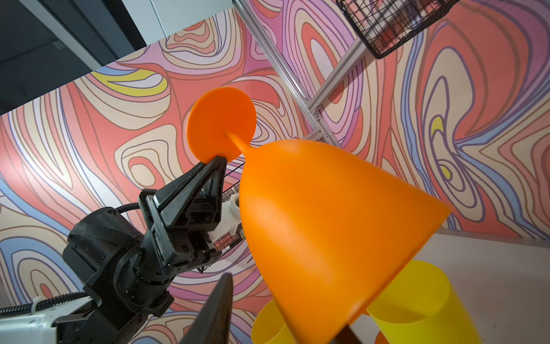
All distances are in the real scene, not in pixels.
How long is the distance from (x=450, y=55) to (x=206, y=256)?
486 millimetres

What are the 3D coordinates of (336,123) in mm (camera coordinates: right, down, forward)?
(247, -155, 654)

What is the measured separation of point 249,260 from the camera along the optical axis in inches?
24.20

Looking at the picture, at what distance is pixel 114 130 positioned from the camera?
61.2 cm

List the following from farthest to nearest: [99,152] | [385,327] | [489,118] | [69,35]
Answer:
[69,35], [99,152], [489,118], [385,327]

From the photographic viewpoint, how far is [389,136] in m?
0.509

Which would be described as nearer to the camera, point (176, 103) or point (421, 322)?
point (421, 322)

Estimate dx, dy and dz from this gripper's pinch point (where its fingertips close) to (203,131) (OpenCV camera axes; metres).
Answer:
(-0.055, -0.085, 0.084)

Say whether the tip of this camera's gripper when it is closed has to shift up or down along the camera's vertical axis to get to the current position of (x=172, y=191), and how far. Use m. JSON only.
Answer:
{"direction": "up", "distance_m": 0.032}

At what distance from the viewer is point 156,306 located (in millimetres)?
239

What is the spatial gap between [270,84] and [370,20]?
366 millimetres

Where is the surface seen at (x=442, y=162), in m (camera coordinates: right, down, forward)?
(0.396, -0.020, 0.425)

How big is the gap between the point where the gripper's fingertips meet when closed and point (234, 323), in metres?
0.622

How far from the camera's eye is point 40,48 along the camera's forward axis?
6.759ft

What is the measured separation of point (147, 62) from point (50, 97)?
0.304 meters

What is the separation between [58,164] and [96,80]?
26.9 centimetres

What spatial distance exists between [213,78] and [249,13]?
10.83 inches

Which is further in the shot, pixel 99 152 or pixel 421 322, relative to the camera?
pixel 99 152

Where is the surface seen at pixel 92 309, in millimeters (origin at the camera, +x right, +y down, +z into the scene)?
(-195, 146, 219)

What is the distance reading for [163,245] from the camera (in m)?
0.181

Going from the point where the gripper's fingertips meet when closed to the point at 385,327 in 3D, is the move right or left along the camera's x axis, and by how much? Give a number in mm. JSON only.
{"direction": "right", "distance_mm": 117}

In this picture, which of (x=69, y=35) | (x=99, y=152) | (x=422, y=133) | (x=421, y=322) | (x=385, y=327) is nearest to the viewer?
(x=421, y=322)

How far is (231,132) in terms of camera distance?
0.617ft

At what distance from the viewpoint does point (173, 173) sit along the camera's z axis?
619mm

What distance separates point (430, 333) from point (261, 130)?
1.980 feet

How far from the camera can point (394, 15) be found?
1.097 ft

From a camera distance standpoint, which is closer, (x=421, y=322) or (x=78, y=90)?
(x=421, y=322)
